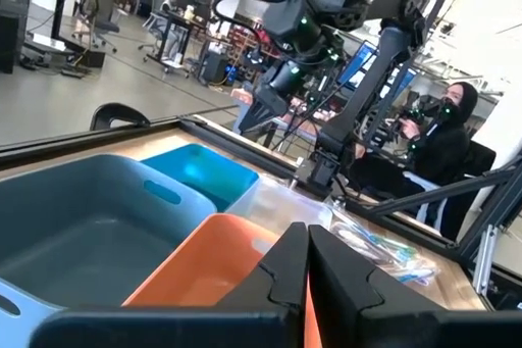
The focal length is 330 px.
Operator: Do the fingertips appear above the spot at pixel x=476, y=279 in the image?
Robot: Yes
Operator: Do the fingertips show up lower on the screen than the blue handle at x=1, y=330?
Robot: No
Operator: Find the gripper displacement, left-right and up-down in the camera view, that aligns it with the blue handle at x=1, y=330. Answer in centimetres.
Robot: Left by 18.1 cm and down by 9.7 cm
